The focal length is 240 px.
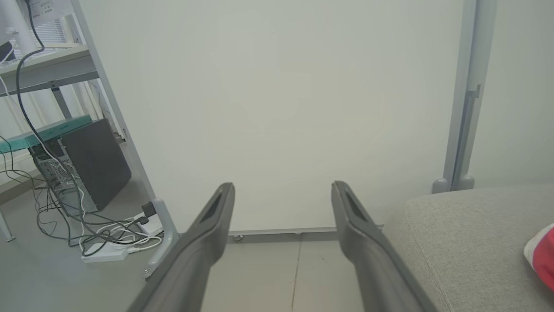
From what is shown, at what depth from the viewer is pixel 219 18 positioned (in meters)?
0.62

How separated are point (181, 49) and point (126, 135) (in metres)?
0.34

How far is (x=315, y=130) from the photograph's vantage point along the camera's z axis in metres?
0.70

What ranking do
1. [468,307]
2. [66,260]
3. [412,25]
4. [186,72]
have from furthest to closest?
[66,260], [186,72], [412,25], [468,307]

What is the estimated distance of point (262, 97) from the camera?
683mm

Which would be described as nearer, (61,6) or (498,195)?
(498,195)

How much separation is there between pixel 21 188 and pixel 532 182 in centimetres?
319.1

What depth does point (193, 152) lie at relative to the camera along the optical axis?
0.78 m

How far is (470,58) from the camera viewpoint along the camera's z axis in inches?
22.88

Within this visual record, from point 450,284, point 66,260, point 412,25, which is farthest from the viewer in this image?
point 66,260

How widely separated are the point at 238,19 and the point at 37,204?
202.3 cm

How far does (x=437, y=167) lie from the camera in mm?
697

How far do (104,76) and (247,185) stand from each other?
0.54 m

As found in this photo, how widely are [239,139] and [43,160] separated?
48.40 inches

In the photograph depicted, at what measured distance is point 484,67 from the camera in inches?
22.90

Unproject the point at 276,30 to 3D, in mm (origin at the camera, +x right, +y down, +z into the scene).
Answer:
(-1, -314, 611)

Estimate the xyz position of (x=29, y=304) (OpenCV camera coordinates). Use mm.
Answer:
(-886, 530, 787)

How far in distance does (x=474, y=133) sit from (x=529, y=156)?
0.608ft

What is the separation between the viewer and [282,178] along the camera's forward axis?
77.7 centimetres

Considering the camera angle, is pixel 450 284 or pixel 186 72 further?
pixel 186 72

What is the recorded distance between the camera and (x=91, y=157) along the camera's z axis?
4.681ft

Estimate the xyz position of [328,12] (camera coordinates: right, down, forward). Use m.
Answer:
(0.123, -0.342, 0.582)

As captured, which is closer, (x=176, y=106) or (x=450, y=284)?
(x=450, y=284)
